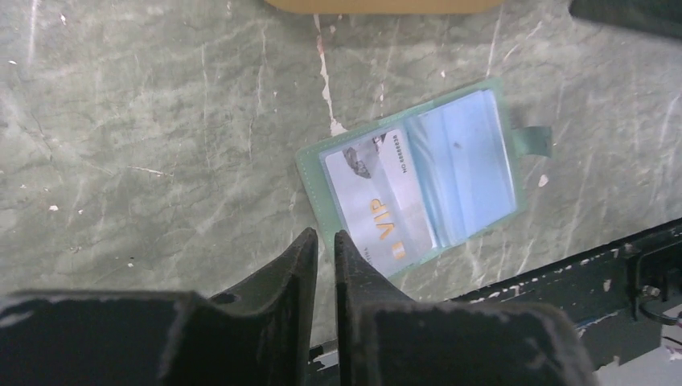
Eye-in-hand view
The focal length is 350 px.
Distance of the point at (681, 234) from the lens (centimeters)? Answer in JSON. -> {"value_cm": 35.1}
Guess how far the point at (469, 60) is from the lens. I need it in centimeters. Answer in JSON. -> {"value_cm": 24.1}
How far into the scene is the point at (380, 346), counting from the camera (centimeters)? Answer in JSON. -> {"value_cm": 3.4}
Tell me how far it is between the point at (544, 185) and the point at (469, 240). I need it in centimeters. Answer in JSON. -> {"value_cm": 8.3}
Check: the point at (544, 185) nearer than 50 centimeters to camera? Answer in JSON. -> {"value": true}
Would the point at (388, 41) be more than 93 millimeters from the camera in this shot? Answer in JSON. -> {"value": true}
